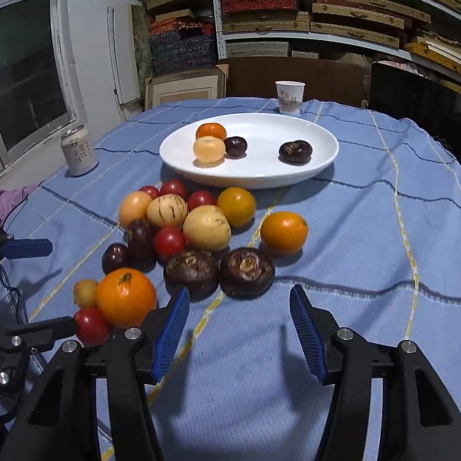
Would the lens need a shorter focus distance for the dark brown fruit at column 248, row 271 than for the cup?
=> yes
After applying np.flipud to the image, which would appear higher, the dark brown fruit at column 248, row 271 or the cup?
=> the dark brown fruit
